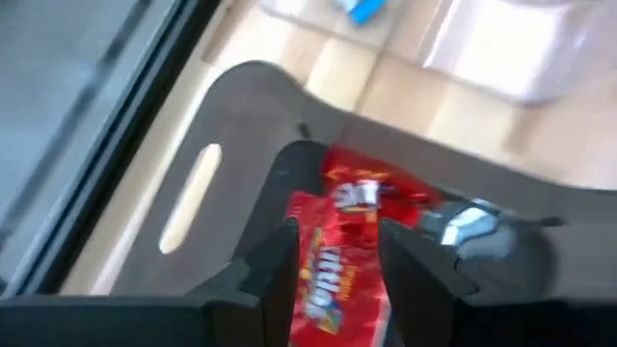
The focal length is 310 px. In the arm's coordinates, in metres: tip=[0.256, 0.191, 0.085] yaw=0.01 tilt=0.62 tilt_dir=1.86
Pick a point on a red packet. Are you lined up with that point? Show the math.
Red packet: pixel (333, 255)
Where the gripper would land if it went straight down: (353, 239)
Error right in the image ≈ -0.012 m
Error up in the image ≈ -0.009 m
Image right, in the arm's axes = (cos(yaw), sin(yaw)) = (cos(0.01), sin(0.01)) = (1.000, 0.010)
Image up, in the arm's axes = (-sin(yaw), cos(yaw)) = (-0.010, 1.000)
Move = error right × image right + error up × image up = -0.012 × (1.000, 0.010) + (-0.009) × (-0.010, 1.000) = (-0.012, -0.009) m
New position = tip + move = (0.256, 0.191) + (-0.012, -0.009) = (0.244, 0.182) m
Distance to move = √((-0.012)² + (-0.009)²) = 0.015 m
Lined up (within 0.02 m)? 0.015 < 0.02, so yes
